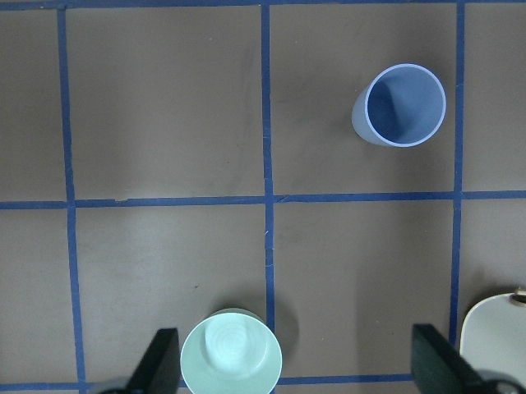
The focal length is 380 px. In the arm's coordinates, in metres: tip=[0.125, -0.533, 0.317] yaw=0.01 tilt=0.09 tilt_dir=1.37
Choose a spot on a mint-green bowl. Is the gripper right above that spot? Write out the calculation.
Mint-green bowl: pixel (231, 353)
Spot straight below the gripper: (271, 236)
Offset right in the picture ≈ -0.054 m
Offset up in the picture ≈ -0.148 m
Picture right, in the arm's axes = (cos(yaw), sin(yaw)) = (cos(0.01), sin(0.01)) = (1.000, 0.010)
Picture up, in the arm's axes = (-sin(yaw), cos(yaw)) = (-0.010, 1.000)
Move = offset right * picture right + offset up * picture up = -0.054 * (1.000, 0.010) + (-0.148) * (-0.010, 1.000) = (-0.053, -0.149) m
Goal = tip + move = (0.125, -0.533) + (-0.053, -0.149) = (0.072, -0.682) m
Length of the move = sqrt((-0.053)^2 + (-0.149)^2) = 0.158 m
Lined up (within 0.02 m)? 0.158 >= 0.02, so no
